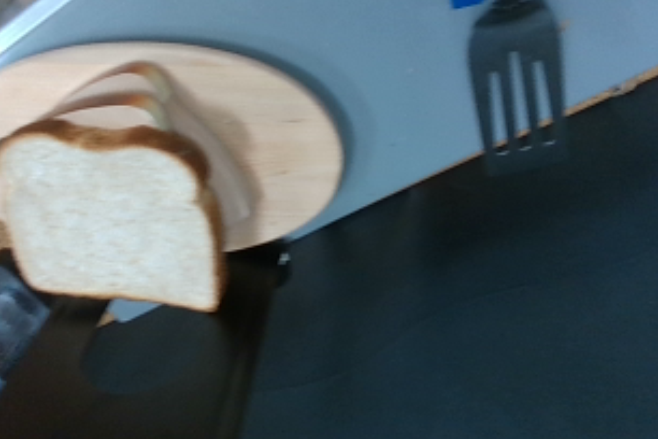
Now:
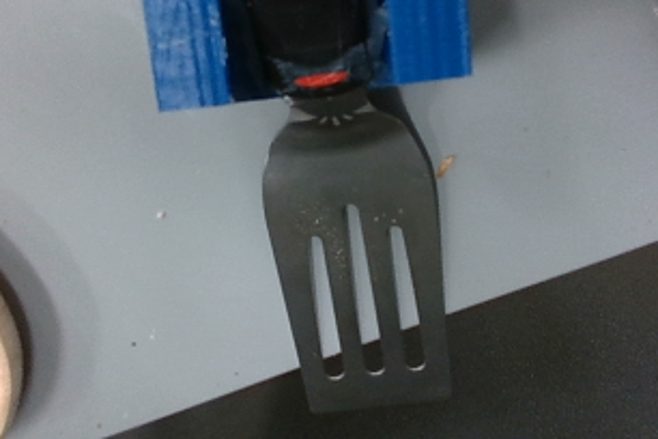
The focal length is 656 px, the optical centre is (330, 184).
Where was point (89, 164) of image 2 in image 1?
[376, 46]
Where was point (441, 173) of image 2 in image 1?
[563, 29]
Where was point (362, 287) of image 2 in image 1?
[518, 99]
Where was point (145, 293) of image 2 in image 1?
[401, 114]
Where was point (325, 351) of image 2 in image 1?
[496, 140]
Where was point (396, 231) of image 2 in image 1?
[539, 63]
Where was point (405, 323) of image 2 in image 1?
[541, 116]
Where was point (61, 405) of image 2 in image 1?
[352, 184]
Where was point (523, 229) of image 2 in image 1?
[608, 55]
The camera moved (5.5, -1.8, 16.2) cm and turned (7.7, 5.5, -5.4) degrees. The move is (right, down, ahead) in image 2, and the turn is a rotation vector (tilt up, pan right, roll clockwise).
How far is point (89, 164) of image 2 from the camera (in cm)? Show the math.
Match in image 1: (376, 46)
Lens distortion: small
Corrected for the turn = (376, 46) rotated by (-7.7, -5.5, 5.4) degrees = (321, 138)
Disparity in x = 321 - 89 = 232 px
Pixels from centre = 321 - 330 = -9 px
Depth = (focal length * move right - pixels from centre * move ahead) / disparity = (656 * 5.5 - (-9) * 16.2) / 232 = (3608 - (-145.8)) / 232 = 3753.8 / 232 = 16.2 cm
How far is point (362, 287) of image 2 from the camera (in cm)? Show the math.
Match in image 1: (518, 99)
Lens distortion: small
Corrected for the turn = (518, 99) rotated by (-7.7, -5.5, 5.4) degrees = (453, 203)
Disparity in x = 453 - 362 = 91 px
Pixels from centre = 453 - 330 = 123 px
Depth = (focal length * move right - pixels from centre * move ahead) / disparity = (656 * 5.5 - 123 * 16.2) / 91 = (3608 - 1992.6) / 91 = 1615.4 / 91 = 17.8 cm
